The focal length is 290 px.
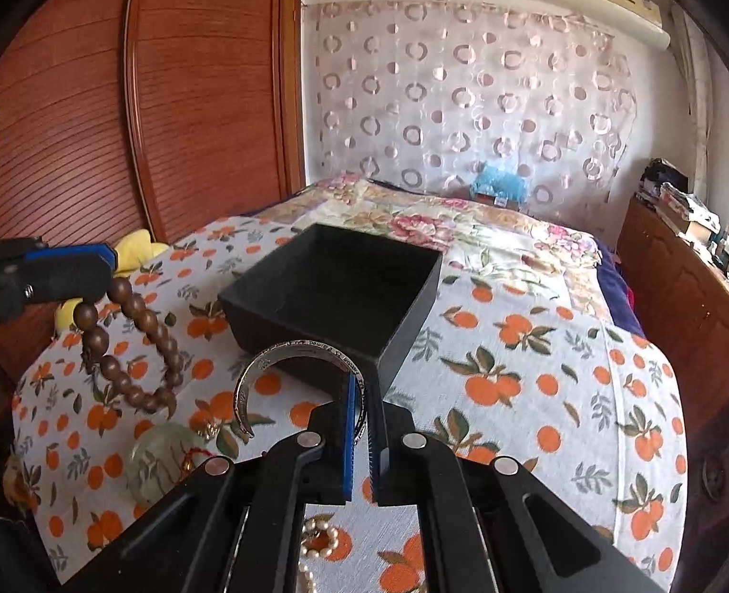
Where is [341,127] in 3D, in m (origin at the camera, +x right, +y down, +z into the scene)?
(-0.168, -1.278, 1.956)

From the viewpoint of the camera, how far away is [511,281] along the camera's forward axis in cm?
80.4

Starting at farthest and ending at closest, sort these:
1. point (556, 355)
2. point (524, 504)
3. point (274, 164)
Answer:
point (274, 164)
point (556, 355)
point (524, 504)

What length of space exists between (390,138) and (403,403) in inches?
81.79

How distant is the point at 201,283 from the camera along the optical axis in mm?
302

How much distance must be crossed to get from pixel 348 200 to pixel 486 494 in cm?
131.4

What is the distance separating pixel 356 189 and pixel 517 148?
3.846ft

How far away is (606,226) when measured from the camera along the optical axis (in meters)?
1.480

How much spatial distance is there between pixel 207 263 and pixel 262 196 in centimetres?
100.8

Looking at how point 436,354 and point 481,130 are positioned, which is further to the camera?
point 481,130

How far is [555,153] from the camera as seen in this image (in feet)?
4.748

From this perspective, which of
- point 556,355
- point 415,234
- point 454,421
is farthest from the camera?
point 415,234

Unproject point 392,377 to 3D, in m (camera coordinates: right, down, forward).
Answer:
(0.019, 0.054, 0.191)

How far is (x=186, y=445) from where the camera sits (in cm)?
15.3

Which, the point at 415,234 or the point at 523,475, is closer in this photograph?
the point at 523,475

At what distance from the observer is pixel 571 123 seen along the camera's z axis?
127.0 centimetres

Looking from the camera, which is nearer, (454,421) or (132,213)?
(454,421)

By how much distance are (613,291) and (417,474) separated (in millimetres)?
1152

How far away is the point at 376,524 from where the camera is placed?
125 mm

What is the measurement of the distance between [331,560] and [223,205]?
1174 millimetres

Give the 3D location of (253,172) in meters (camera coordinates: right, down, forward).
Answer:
(-0.473, -0.535, 1.120)

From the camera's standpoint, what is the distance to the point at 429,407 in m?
0.185

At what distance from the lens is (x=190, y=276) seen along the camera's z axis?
315 millimetres
